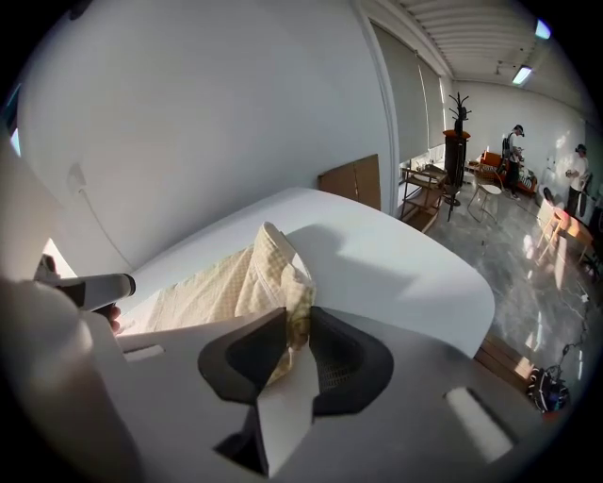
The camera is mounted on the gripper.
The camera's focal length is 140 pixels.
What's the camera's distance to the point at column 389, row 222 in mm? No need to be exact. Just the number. 205
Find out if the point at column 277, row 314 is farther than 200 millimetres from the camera nope
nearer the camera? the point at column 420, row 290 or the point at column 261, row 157 point at column 420, row 290
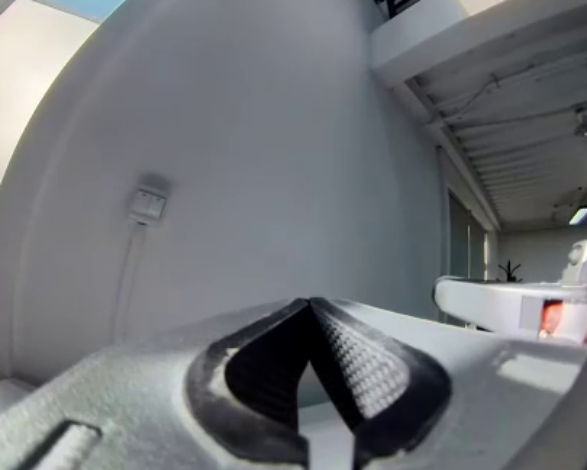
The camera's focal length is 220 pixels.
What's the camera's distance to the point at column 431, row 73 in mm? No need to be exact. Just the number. 1133
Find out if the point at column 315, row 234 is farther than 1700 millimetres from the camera nope
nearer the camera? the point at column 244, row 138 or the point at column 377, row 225 point at column 244, row 138
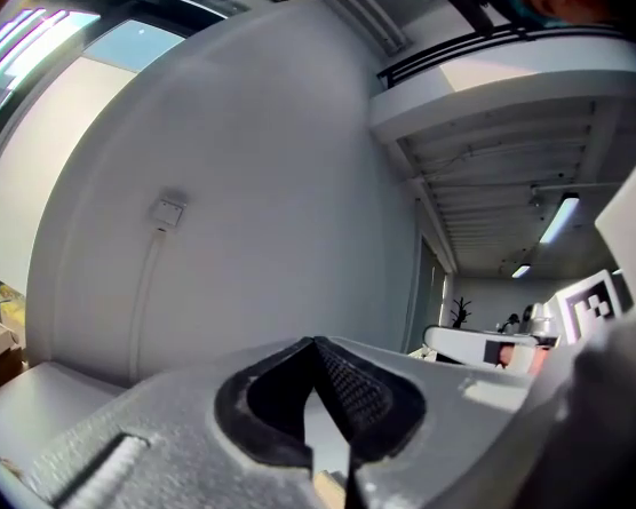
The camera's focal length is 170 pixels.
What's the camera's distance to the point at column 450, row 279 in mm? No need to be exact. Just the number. 4185
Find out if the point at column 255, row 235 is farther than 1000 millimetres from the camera nope
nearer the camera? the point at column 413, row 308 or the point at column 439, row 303 point at column 413, row 308
